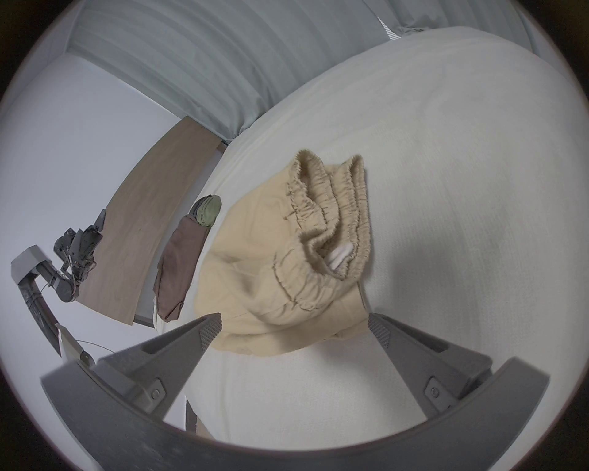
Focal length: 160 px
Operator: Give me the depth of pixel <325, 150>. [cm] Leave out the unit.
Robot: 22.6
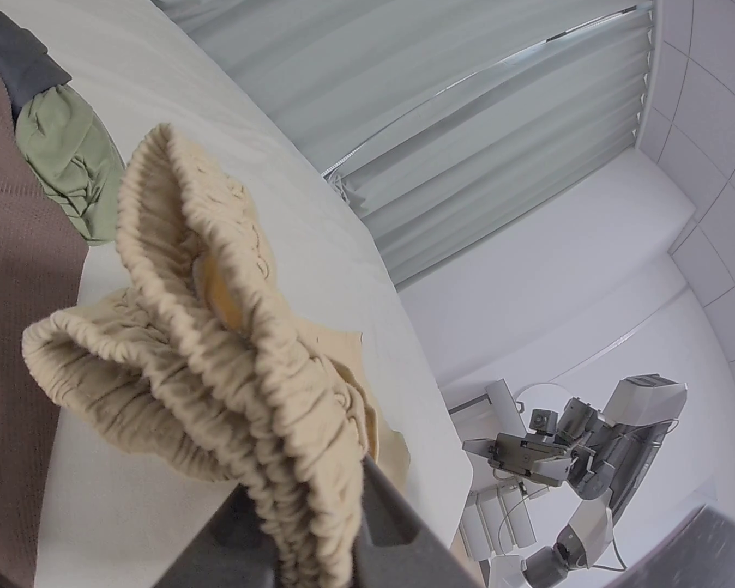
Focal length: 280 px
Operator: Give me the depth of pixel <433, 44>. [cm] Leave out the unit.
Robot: 95.4
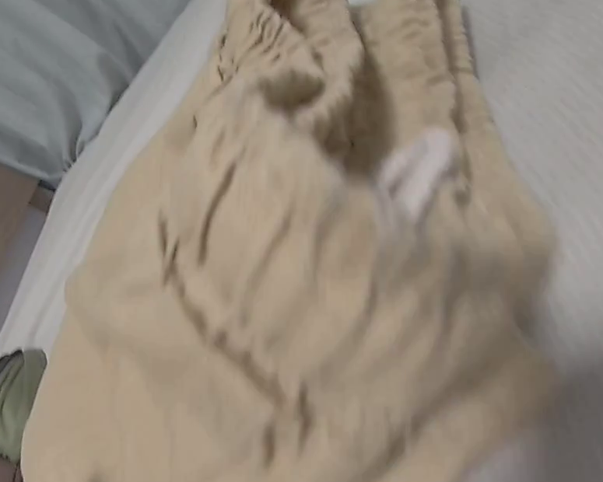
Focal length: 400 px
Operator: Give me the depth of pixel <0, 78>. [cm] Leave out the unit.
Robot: 91.7
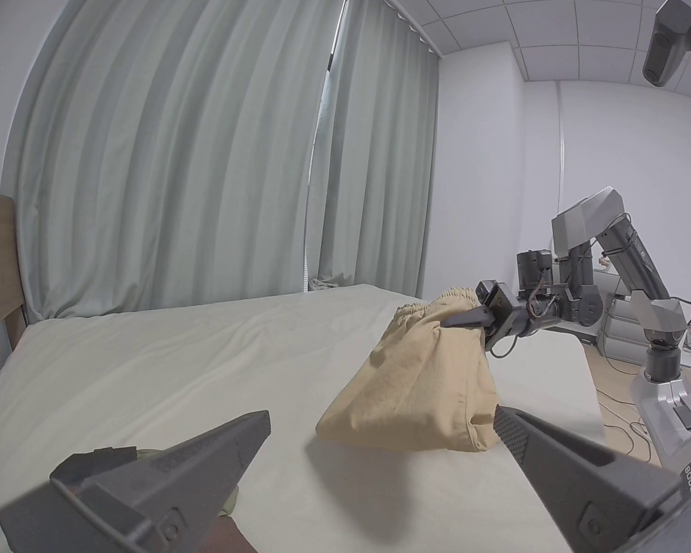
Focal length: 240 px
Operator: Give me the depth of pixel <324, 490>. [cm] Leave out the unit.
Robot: 25.9
